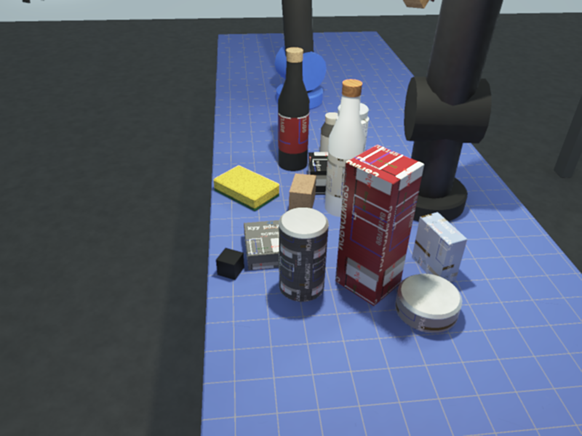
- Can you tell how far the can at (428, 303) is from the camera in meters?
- Somewhere near 0.652 m.
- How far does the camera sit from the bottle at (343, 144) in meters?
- I'd estimate 0.783 m.
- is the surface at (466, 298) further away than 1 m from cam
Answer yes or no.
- no
